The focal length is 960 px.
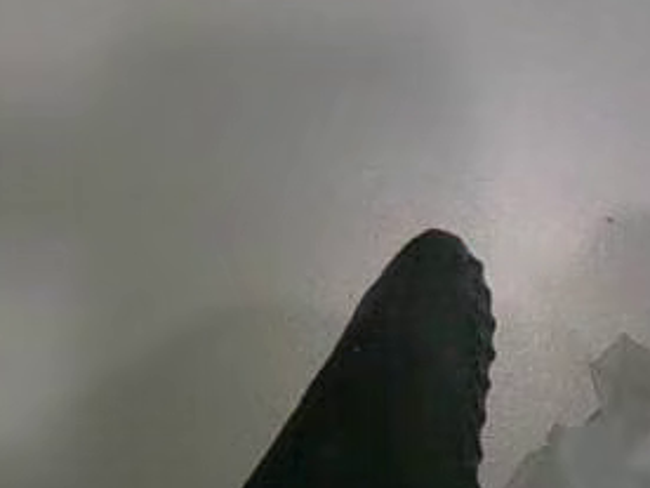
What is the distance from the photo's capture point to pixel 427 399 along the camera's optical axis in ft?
0.23

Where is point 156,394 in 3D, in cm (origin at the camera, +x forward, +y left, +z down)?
(11.4, 1.8, 1.7)

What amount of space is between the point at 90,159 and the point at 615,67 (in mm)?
72

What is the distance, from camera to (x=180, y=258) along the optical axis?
123 mm

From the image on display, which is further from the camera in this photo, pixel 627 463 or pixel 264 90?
pixel 264 90

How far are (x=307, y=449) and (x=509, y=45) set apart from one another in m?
0.08

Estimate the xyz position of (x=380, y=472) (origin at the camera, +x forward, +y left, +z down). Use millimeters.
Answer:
(64, -4, 15)

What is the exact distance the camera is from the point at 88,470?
0.11m

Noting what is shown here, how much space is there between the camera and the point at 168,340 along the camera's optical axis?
0.386ft

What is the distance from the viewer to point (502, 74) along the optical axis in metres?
0.13

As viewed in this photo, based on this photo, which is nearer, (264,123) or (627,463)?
(627,463)

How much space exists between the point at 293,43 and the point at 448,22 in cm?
2.2

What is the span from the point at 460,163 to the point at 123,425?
0.169 feet

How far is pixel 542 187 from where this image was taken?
12.4 centimetres

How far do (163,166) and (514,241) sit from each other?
4.6cm

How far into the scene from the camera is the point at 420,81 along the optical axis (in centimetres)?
13.2

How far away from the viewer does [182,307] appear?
120mm

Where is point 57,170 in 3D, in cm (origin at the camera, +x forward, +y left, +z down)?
(12.9, 3.3, -0.9)

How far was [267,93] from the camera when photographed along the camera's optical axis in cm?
13.2

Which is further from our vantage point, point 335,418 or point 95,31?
point 95,31
